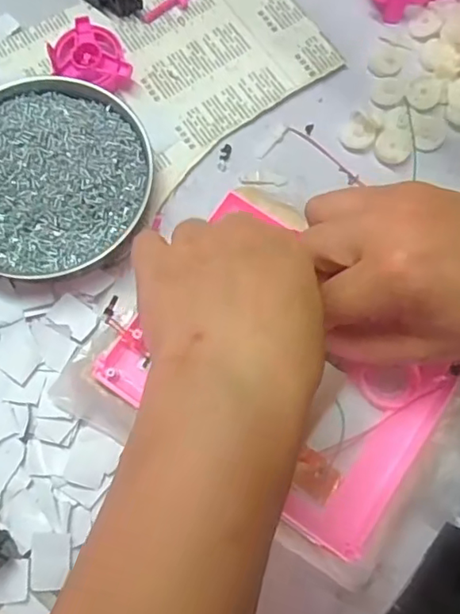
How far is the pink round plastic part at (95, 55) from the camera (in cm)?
38.7
